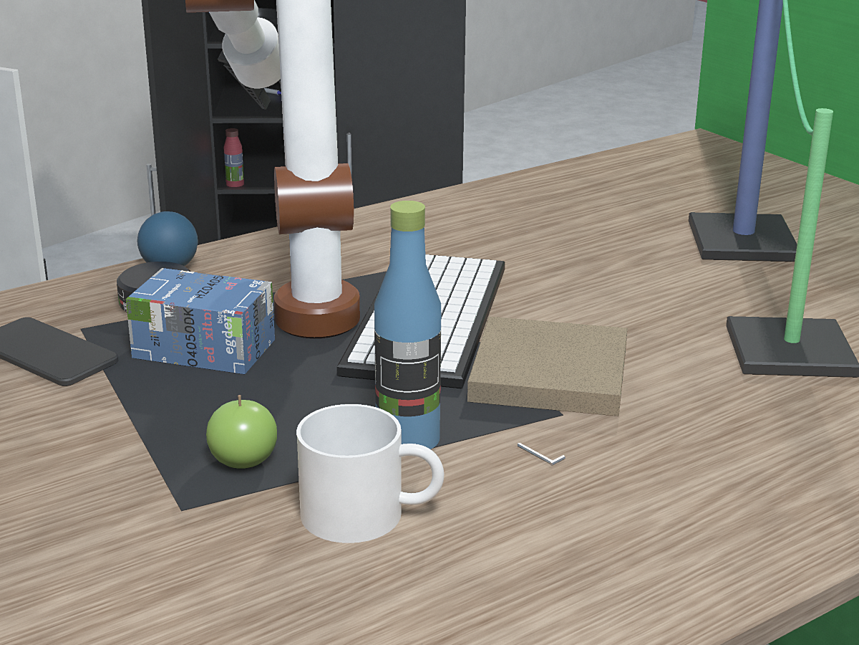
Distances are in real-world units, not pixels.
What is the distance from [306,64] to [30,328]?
0.415 meters

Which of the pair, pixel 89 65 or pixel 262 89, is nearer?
pixel 262 89

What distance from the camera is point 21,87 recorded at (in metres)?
3.601

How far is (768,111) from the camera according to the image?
62.39 inches

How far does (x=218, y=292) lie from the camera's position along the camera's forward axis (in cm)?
135.3

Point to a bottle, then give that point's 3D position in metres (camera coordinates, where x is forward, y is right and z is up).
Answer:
(409, 332), at (1.148, -0.018, -0.008)

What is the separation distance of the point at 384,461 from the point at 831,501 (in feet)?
1.304

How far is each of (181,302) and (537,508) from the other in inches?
17.27

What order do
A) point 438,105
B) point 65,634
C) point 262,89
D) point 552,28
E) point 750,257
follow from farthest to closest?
1. point 552,28
2. point 438,105
3. point 262,89
4. point 750,257
5. point 65,634

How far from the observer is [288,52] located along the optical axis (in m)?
1.328

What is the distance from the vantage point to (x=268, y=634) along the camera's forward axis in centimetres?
97.6

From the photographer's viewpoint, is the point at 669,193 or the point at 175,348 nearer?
the point at 175,348

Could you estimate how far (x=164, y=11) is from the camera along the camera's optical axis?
2.793m

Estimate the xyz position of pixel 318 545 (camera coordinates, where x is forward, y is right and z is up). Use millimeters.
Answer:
(1077, -92, -183)

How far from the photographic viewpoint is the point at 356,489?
41.68 inches

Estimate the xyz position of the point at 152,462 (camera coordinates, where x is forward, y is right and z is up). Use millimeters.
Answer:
(1190, -251, -127)

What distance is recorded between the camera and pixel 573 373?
1294mm

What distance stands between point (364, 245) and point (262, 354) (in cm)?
31.5

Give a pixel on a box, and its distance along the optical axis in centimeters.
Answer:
[549, 366], 130.7 centimeters
